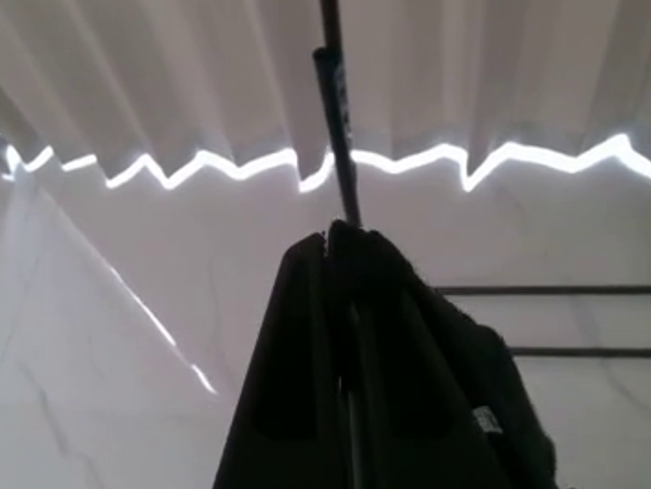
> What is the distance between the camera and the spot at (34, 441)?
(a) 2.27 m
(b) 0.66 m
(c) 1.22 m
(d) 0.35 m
(c)
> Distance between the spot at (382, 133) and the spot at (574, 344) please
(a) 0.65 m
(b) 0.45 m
(a)
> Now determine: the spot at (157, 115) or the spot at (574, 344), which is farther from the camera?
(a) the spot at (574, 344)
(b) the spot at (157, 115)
(b)
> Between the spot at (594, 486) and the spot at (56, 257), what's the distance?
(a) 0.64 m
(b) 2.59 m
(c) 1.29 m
(c)
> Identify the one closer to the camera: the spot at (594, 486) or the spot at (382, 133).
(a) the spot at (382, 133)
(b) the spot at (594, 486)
(b)
